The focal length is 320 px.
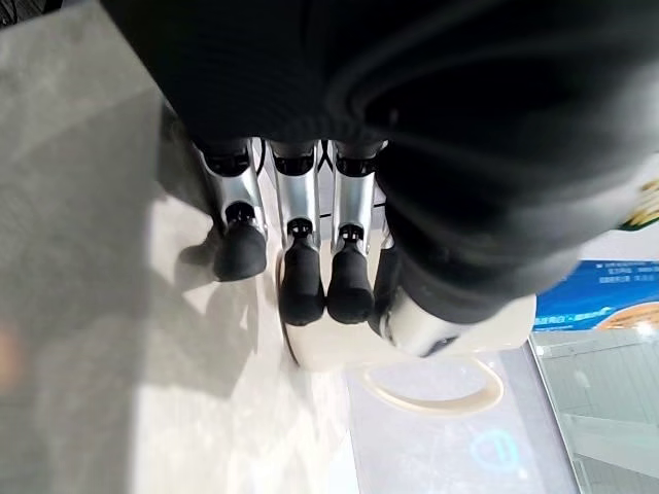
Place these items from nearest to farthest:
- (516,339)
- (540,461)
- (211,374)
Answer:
(211,374)
(516,339)
(540,461)

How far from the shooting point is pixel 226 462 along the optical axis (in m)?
0.106

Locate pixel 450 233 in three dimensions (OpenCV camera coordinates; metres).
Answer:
(0.023, -0.007, 0.065)

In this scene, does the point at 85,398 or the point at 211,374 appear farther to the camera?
the point at 211,374

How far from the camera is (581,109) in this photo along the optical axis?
0.048 metres

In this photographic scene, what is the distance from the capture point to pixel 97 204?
0.269ft

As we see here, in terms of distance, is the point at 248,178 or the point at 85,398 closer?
the point at 85,398

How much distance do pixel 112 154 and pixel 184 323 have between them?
0.050m

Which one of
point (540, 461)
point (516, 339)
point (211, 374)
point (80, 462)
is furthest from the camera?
point (540, 461)

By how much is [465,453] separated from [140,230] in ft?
1.911

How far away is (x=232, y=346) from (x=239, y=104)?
0.087m

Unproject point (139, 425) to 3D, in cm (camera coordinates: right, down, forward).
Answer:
(-4.3, 3.5, 7.1)

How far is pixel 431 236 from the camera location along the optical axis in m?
0.070

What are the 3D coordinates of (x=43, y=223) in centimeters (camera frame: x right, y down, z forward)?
(-7.0, -1.0, 7.8)

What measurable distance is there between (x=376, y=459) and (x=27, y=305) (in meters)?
0.547

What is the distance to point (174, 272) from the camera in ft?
0.306

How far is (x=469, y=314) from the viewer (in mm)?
83

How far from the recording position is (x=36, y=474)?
62 millimetres

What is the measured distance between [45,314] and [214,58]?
2.59 inches

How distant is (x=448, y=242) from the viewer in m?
0.068

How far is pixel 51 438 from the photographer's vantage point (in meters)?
0.064

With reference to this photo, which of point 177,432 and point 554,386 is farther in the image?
point 554,386
